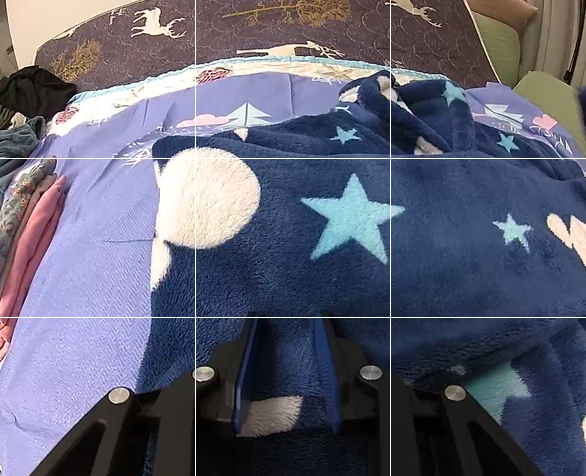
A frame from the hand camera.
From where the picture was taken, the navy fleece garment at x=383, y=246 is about 11.8 centimeters away.
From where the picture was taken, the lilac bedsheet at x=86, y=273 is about 15.2 centimeters away.
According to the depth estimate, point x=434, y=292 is 10.1 centimeters from the camera.
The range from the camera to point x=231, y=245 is 12.0 centimeters.
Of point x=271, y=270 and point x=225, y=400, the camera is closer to point x=225, y=400.
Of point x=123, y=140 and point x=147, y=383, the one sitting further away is point x=123, y=140.
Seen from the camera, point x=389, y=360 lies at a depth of 8.8 centimeters.
